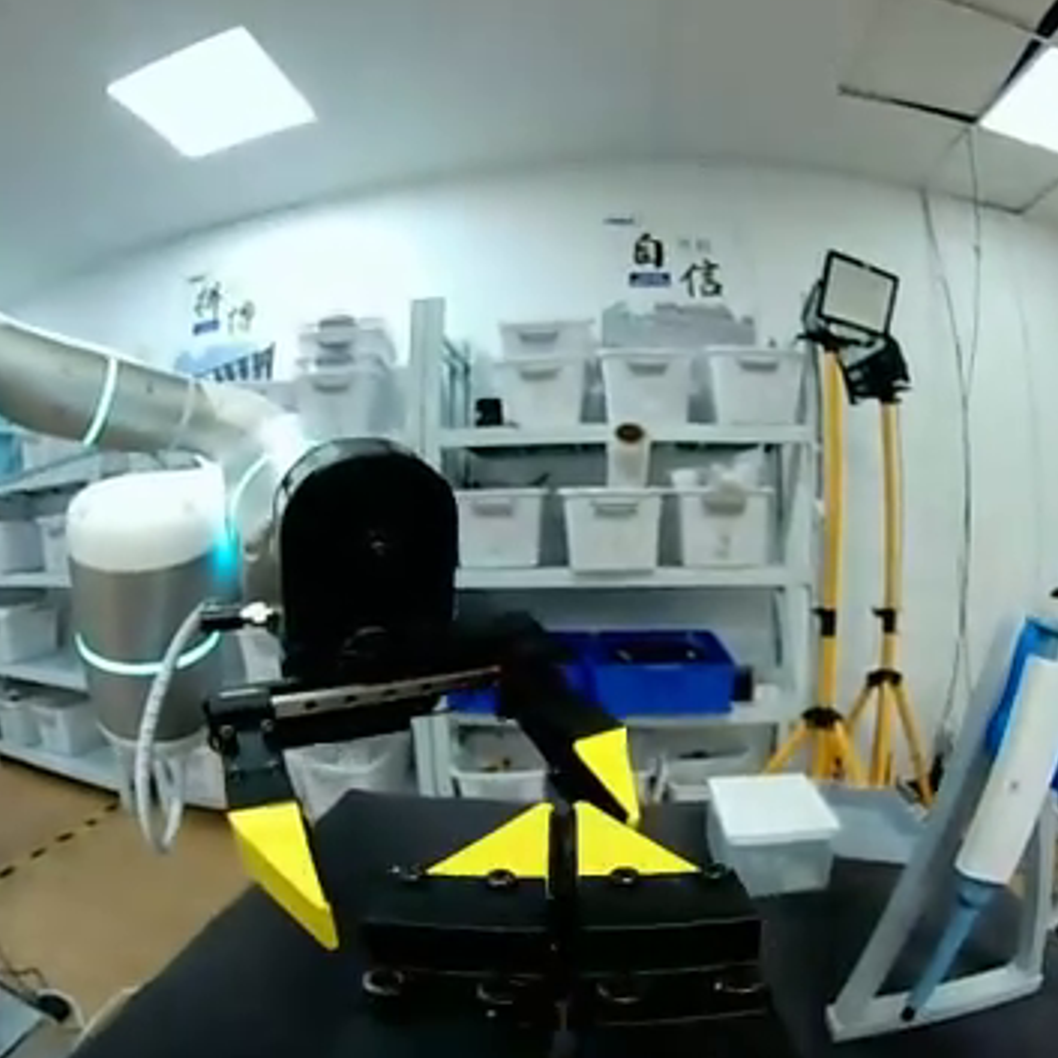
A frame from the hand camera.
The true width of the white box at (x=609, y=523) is 25 centimetres.
